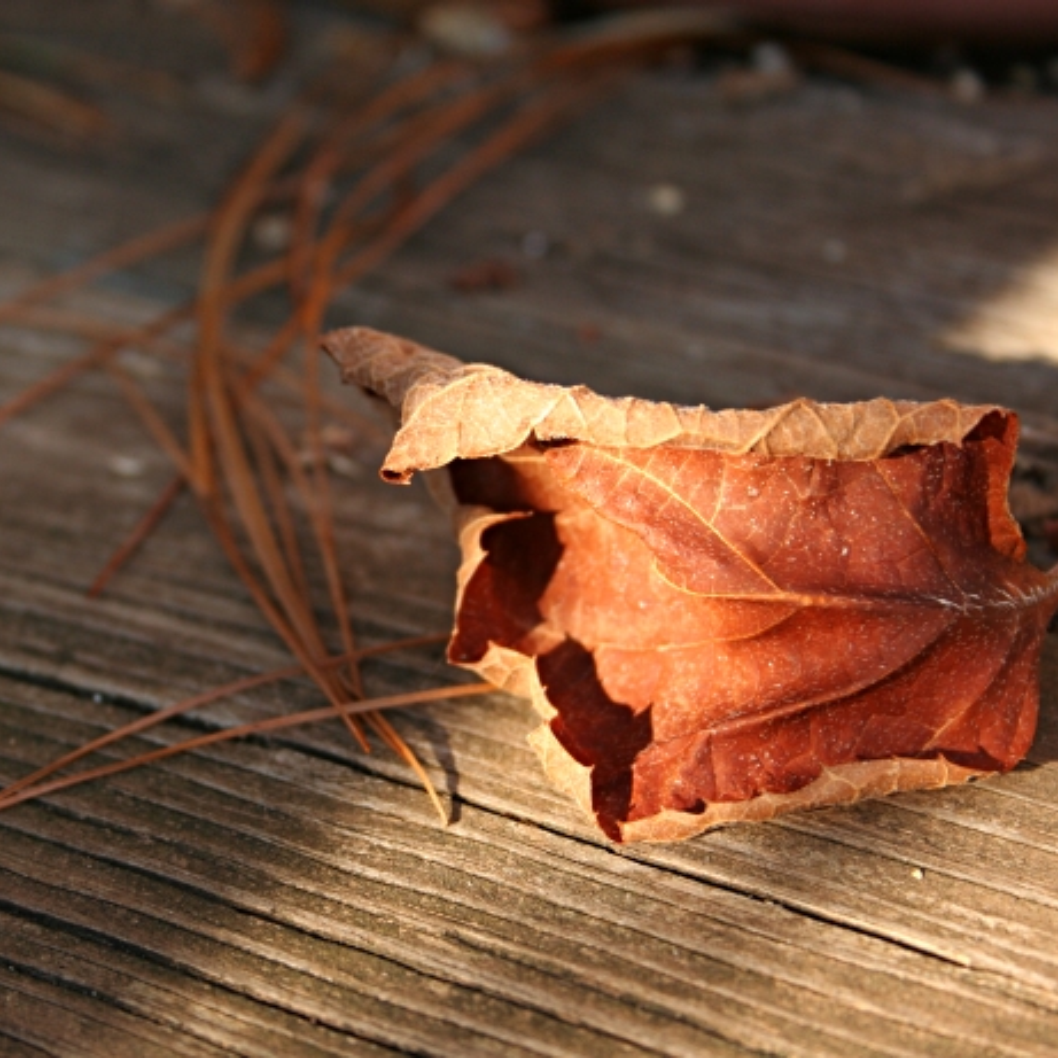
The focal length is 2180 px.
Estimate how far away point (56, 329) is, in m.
0.310
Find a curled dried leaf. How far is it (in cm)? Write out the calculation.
Position in the image: (730, 584)
Opposite edges: (386, 473), (1033, 673)
Size in pixels = sqrt((1033 - 386)**2 + (673 - 473)**2) = 677 px
Physical size ~ 6.5 cm
Depth = focal length * physical size / size in pixels = 2180 * 6.5 / 677 = 20.9 cm
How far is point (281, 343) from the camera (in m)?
0.302
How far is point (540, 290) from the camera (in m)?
0.309
